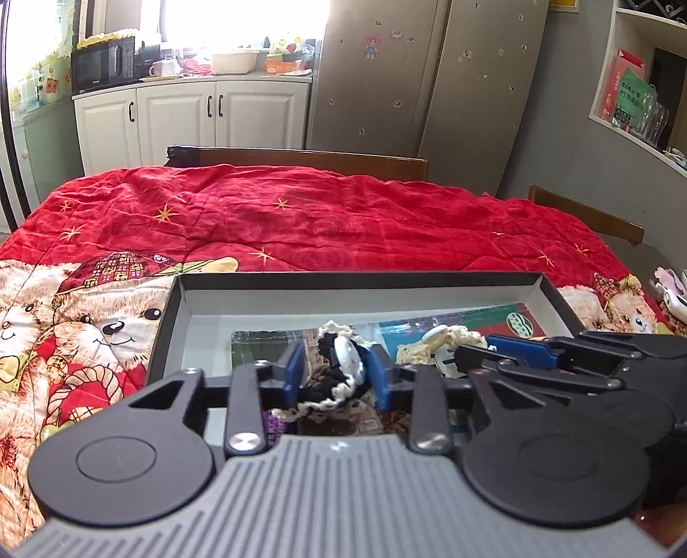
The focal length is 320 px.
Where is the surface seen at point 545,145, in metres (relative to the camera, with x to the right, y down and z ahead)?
(0.901, -0.560, 1.108)

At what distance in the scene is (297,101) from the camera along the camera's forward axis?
1377mm

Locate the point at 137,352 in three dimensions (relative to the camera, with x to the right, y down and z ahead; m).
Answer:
(-0.144, 0.056, 0.189)

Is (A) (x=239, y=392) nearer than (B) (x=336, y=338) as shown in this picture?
Yes

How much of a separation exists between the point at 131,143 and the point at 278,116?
32.65 inches

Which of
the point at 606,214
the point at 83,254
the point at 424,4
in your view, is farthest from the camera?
the point at 424,4

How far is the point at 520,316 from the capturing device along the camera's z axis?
10.30 inches

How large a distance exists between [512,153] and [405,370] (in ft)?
5.224

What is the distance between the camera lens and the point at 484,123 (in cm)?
116.7

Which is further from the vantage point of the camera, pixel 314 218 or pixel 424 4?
pixel 424 4

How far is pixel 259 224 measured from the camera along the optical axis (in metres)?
0.324

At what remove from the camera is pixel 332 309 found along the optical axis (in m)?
0.233

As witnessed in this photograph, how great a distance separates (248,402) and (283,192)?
0.325 meters

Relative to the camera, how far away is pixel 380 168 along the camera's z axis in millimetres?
522

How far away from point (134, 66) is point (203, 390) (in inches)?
71.32

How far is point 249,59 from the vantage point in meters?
1.322

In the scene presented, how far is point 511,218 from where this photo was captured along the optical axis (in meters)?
0.425

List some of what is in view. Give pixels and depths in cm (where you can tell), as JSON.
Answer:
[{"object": "steel refrigerator", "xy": [412, 82], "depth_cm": 105.0}, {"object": "red bear-print quilt", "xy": [326, 219], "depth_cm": 34.2}, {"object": "wall shelf", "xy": [640, 82]}]
